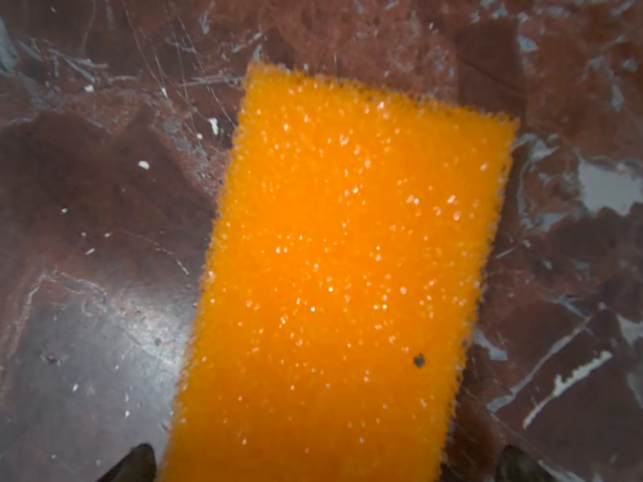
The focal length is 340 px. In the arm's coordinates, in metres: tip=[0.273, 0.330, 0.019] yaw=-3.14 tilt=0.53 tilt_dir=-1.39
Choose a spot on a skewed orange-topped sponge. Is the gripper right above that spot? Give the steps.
Skewed orange-topped sponge: pixel (359, 206)
Going straight down, the gripper lands at: (317, 461)
Error right in the picture ≈ 0.012 m
Error up in the picture ≈ 0.065 m
Picture right, in the arm's axes = (cos(yaw), sin(yaw)) = (cos(-3.14), sin(-3.14)) = (-1.000, -0.002)
Picture up, in the arm's axes = (-sin(yaw), cos(yaw)) = (0.002, -1.000)
Move = error right · picture right + error up · picture up = 0.012 · (-1.000, -0.002) + 0.065 · (0.002, -1.000) = (-0.012, -0.065) m
New position = tip + move = (0.273, 0.330) + (-0.012, -0.065) = (0.261, 0.265) m
Length of the move = √((-0.012)² + (-0.065)²) = 0.066 m
Lined up (within 0.02 m)? 0.066 ≥ 0.02, so no
